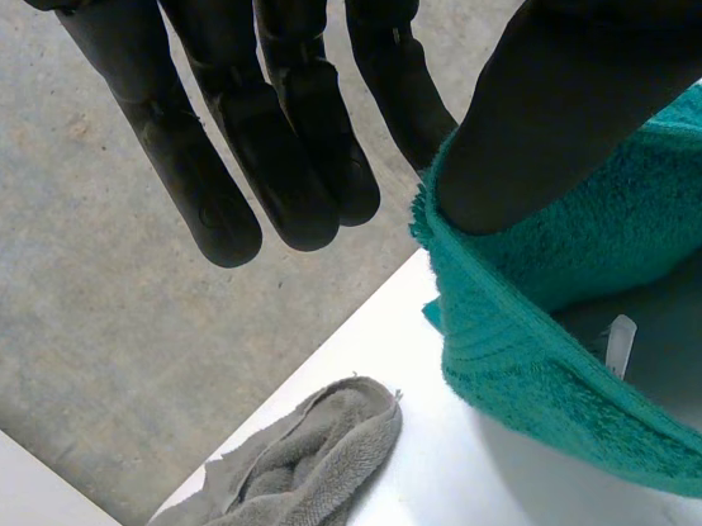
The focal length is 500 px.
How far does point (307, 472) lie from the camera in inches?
15.61

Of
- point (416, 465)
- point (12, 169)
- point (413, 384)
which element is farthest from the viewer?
point (12, 169)

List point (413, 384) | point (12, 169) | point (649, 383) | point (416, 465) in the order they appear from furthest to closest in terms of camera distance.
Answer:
point (12, 169) → point (413, 384) → point (416, 465) → point (649, 383)

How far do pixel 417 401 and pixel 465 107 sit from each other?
48.0 centimetres

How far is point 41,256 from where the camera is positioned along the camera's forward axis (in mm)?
607

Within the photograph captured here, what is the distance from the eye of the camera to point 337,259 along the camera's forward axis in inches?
27.06

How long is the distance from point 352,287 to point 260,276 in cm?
12.7

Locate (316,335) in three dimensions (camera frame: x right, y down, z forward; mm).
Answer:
(-48, 99, 690)

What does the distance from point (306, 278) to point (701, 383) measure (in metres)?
0.510

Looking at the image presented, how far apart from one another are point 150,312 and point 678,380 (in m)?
0.580

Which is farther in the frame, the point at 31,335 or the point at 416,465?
the point at 31,335

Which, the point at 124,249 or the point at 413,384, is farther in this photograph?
the point at 124,249

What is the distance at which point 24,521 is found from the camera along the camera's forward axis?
0.536 m

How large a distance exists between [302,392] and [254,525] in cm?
25.6

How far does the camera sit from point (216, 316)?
25.91 inches

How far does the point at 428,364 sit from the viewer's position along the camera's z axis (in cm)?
41.4

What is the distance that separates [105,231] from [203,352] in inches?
7.73

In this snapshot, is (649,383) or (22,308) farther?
(22,308)

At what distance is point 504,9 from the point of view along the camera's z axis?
2.323 ft

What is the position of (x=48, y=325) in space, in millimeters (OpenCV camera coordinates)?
(-371, 76, 616)

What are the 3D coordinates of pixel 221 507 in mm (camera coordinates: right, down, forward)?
(-109, 205, 421)

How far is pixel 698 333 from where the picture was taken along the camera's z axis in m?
0.239

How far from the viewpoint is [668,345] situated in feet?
0.808
